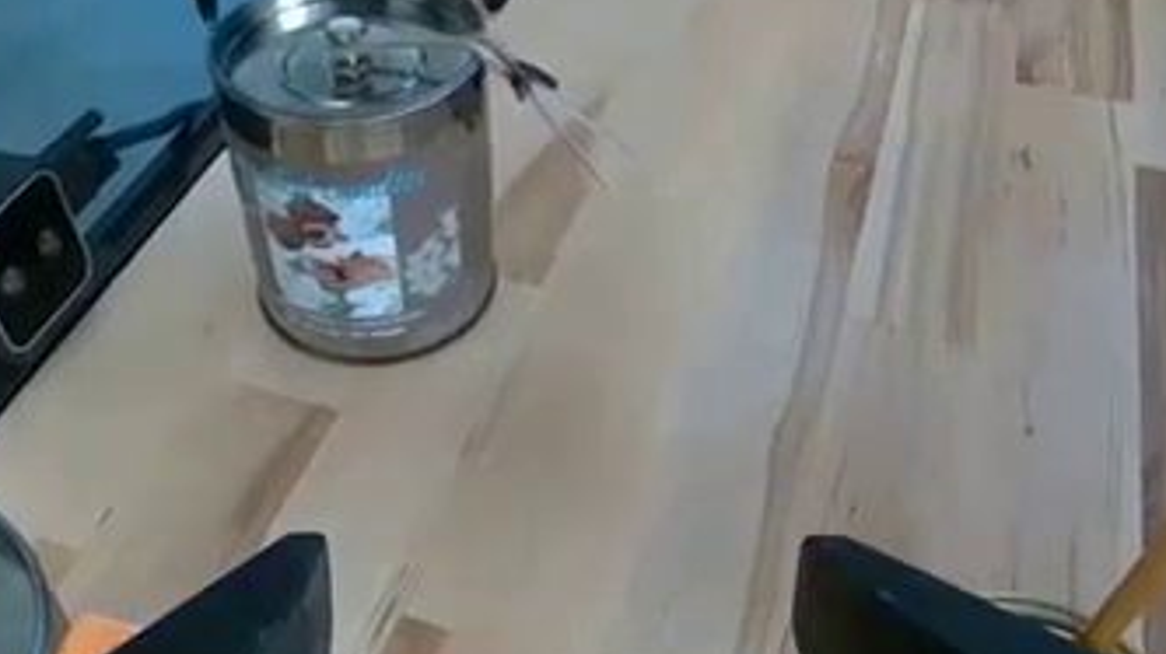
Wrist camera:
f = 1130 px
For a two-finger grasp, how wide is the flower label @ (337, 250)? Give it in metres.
0.055 metres
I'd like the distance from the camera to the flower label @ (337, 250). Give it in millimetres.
315 millimetres
